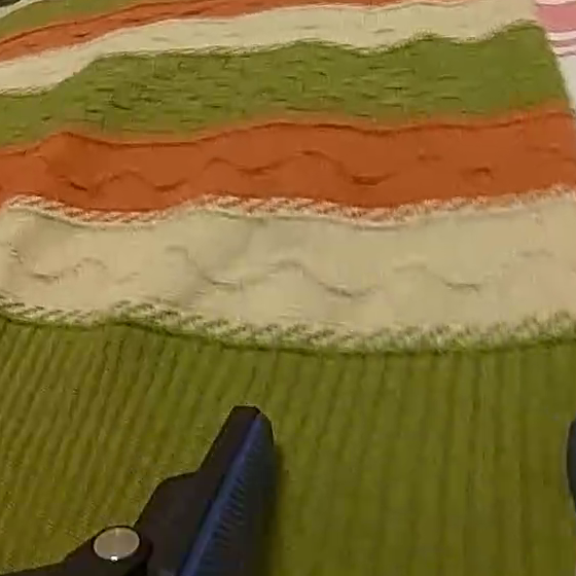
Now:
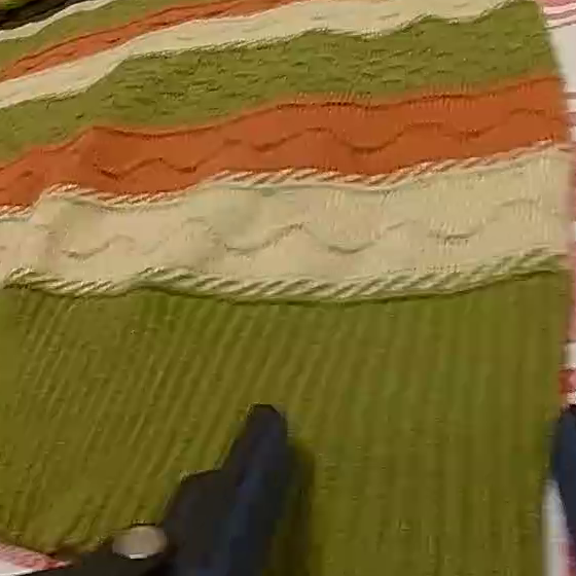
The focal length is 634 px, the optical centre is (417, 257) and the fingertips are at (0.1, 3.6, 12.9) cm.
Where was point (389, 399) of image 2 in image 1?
[403, 467]
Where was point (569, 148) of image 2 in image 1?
out of view
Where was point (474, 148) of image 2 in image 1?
[484, 187]
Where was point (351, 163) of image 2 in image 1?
[349, 194]
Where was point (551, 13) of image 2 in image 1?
[556, 41]
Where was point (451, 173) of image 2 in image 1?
[460, 213]
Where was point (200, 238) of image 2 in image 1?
[181, 268]
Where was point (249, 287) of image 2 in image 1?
[239, 329]
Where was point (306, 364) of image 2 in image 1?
[306, 421]
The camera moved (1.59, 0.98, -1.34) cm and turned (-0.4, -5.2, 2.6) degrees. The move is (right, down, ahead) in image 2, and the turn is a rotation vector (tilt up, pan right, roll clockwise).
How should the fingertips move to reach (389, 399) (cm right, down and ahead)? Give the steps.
In image 1: (403, 467)
Lens distortion: small
Corrected for the turn = (403, 467) rotated by (0.4, 5.2, -2.6) degrees = (470, 462)
Disparity in x = 470 - 389 = 81 px
Pixels from centre = 470 - 417 = 53 px
Depth = (focal length * move right - pixels from centre * move ahead) / disparity = (634 * 1.59 - 53 * (-1.34)) / 81 = (1008.06 - (-71.02)) / 81 = 1079.08 / 81 = 13.3 cm
Right of the camera = (x - centre x) * depth / focal length = (389 - 417) * 13.3 / 634 = -0.6 cm
Down from the camera = (y - centre y) * depth / focal length = (399 - 257) * 13.3 / 634 = 3.0 cm
From the fingertips = (right, down, depth) - fingertips = (-0.6, 3.0, 13.3) - (0.1, 3.6, 12.9) = (-0.7, -0.6, 0.4) cm
Between the fingers? maybe
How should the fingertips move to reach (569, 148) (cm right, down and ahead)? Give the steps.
In image 1: out of view, so can't triangulate
Estimated depth: about 17.5 cm
Right of the camera = (x - centre x) * depth / focal length = (569 - 417) * 17.5 / 634 = 4.2 cm
Down from the camera = (y - centre y) * depth / focal length = (148 - 257) * 17.5 / 634 = -3.0 cm
From the fingertips = (right, down, depth) - fingertips = (4.2, -3.0, 17.5) - (0.1, 3.6, 12.9) = (4.1, -6.6, 4.6) cm
Between the fingers? no
